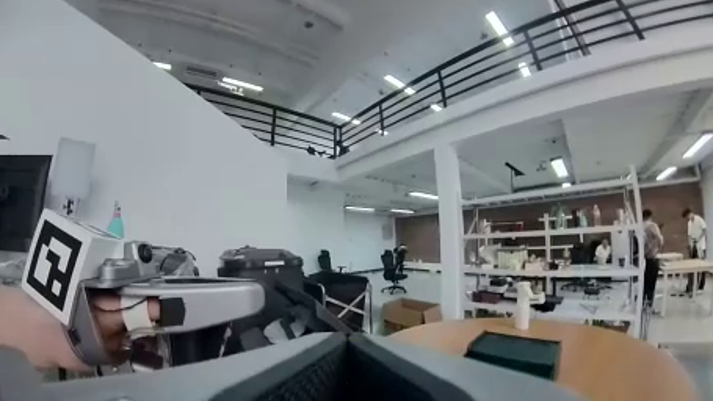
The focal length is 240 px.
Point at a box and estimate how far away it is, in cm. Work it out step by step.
Pixel: (400, 314)
Edge pixels: (383, 318), (438, 305)
Size in pixels = √((438 − 383)² + (318 − 305)²) = 57 px
Actual size ≈ 70.5 cm
Depth = focal length × actual size / size in pixels = 240 × 70.5 / 57 = 296.8 cm
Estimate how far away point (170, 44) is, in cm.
411.9
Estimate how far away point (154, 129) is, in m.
1.513
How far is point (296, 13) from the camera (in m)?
3.907
